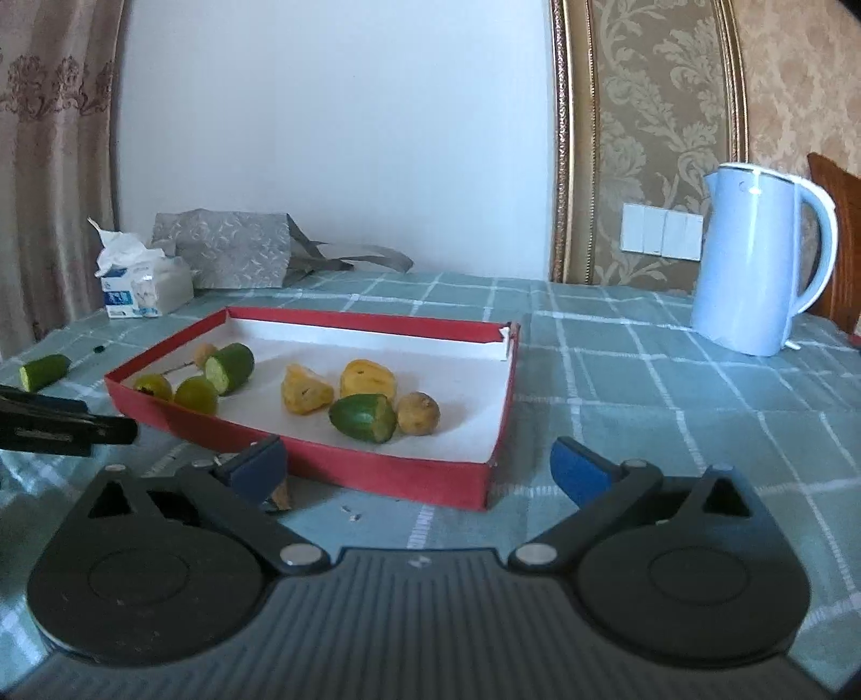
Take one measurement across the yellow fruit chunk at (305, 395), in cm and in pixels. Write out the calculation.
Physical span ≈ 3.2 cm
Endpoints: (300, 415), (313, 372)
Span in the image = sqrt((313 - 300)^2 + (415 - 372)^2) = 45 px
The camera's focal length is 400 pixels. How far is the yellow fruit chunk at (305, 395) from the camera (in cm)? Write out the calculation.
Depth = focal length * physical span / span in the image = 400 * 3.2 / 45 = 28.4 cm
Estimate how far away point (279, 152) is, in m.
0.823
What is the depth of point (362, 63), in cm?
71.5
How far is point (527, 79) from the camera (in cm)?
66.3
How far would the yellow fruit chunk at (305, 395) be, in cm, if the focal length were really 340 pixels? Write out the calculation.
Depth = focal length * physical span / span in the image = 340 * 3.2 / 45 = 24.2 cm
